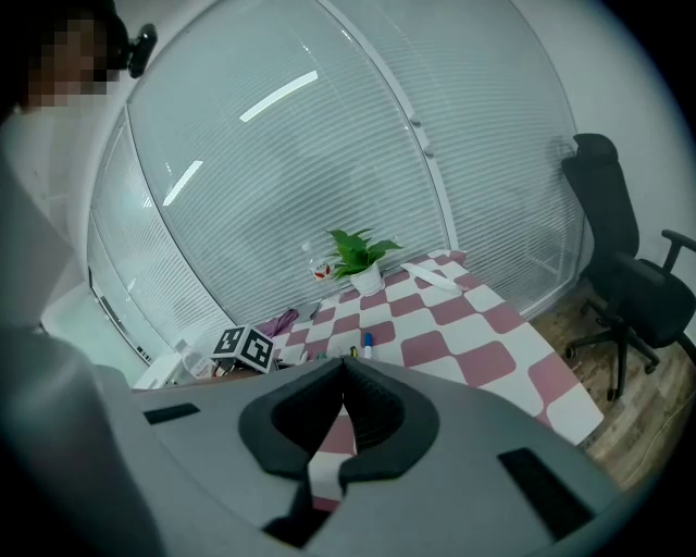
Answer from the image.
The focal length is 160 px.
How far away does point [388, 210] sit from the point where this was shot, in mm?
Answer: 545 millimeters
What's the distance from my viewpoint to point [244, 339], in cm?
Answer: 22.5 centimeters
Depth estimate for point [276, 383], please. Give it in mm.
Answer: 66 millimeters
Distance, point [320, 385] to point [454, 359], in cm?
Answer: 26.4 centimeters
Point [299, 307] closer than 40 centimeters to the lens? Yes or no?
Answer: no
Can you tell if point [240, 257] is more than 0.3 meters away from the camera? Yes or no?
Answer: yes
